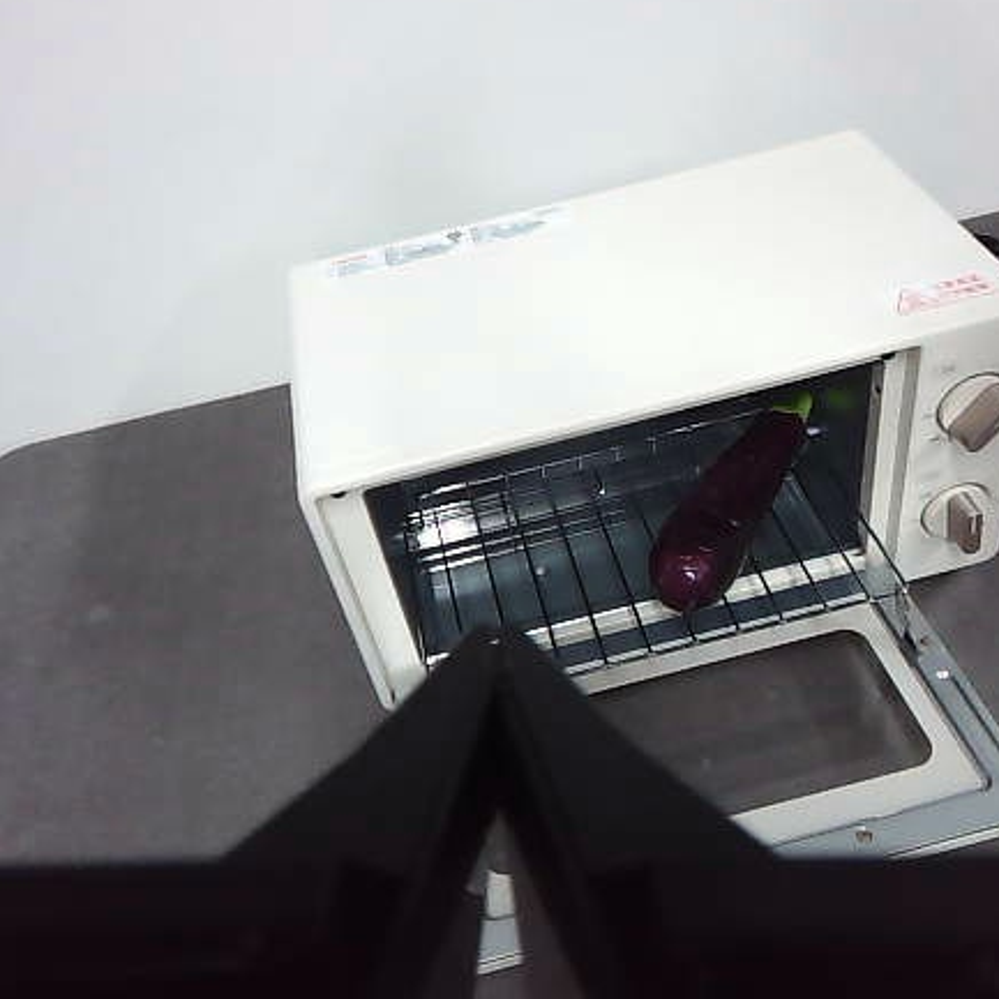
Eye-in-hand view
The lateral correction needed for the eggplant near (700, 547) is to the right.
With the gripper as reference, the oven near (520, 386) sits to the right.
Along the gripper's pointing direction, the eggplant near (700, 547) lies ahead of the fingertips by 372 millimeters.
The axial distance from the jaws to the oven near (520, 386) is 380 millimeters.
